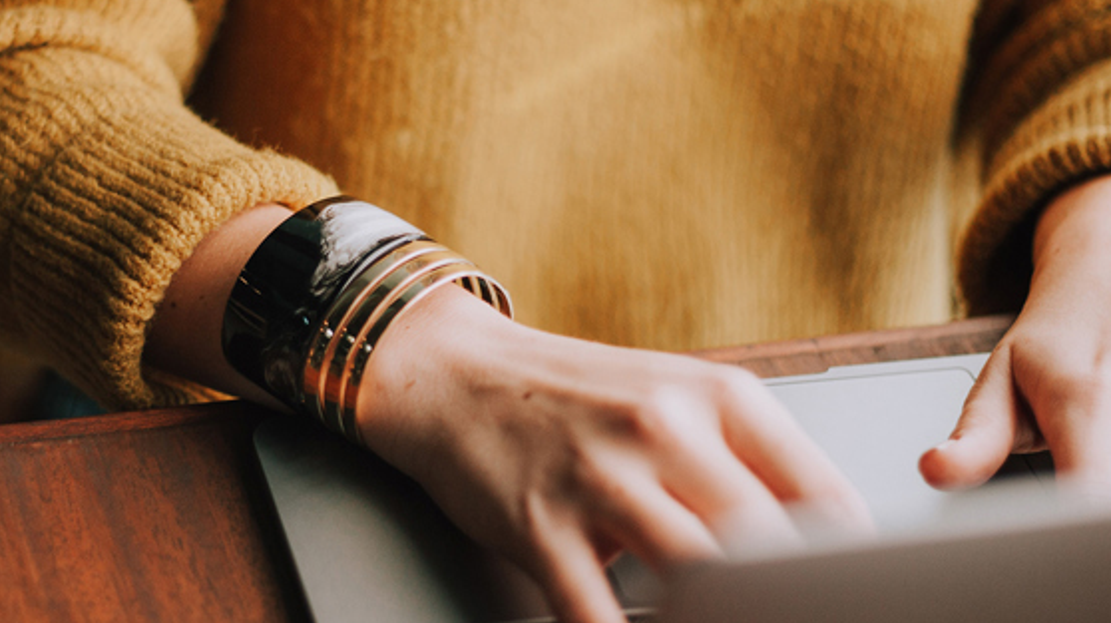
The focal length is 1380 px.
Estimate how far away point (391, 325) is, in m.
0.402
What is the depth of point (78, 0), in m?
0.508
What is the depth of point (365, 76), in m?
0.601
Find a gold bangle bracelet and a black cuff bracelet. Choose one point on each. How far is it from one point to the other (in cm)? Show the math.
Gold bangle bracelet: at (371, 323), depth ≈ 39.8 cm
Black cuff bracelet: at (333, 303), depth ≈ 40.1 cm
Gap in the image plane ≈ 1.3 cm
Depth gap = 40.1 − 39.8 = 0.3 cm
Total distance = √(gap in the image plane² + depth gap²) = √(1.3² + 0.3²) = 1.3 cm
